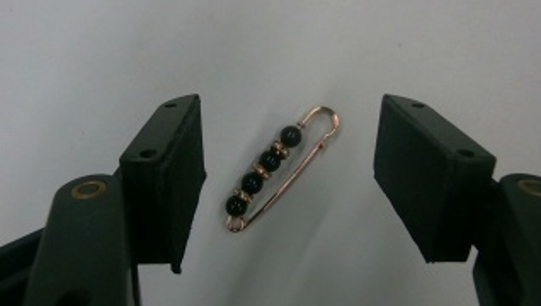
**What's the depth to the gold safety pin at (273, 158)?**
Roughly 0.129 meters

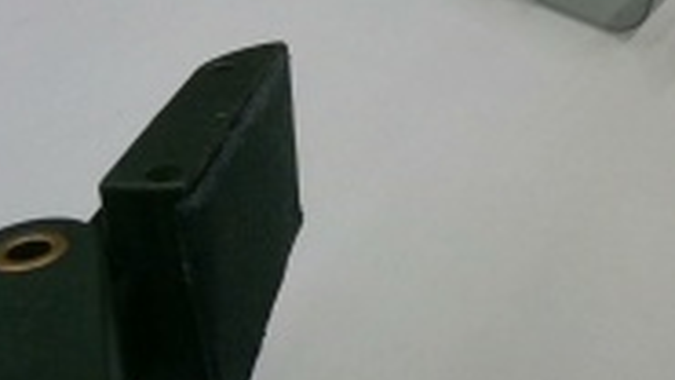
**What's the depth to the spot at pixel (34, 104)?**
Roughly 0.311 meters

